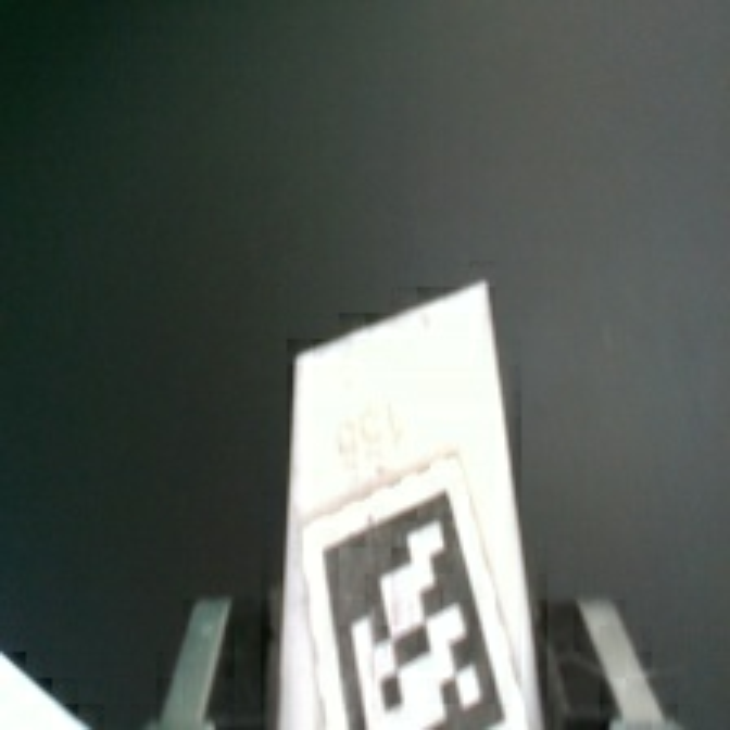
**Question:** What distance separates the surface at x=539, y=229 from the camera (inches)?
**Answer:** Roughly 6.6in.

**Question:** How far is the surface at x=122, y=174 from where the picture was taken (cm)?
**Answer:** Roughly 27.8cm from the viewpoint.

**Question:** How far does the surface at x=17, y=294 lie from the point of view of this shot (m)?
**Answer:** It's roughly 0.283m from the lens.

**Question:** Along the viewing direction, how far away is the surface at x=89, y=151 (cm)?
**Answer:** The depth is 30.1cm.

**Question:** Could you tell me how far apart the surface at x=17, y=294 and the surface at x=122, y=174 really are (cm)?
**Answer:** It's about 7.0cm.

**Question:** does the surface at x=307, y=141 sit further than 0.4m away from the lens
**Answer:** no

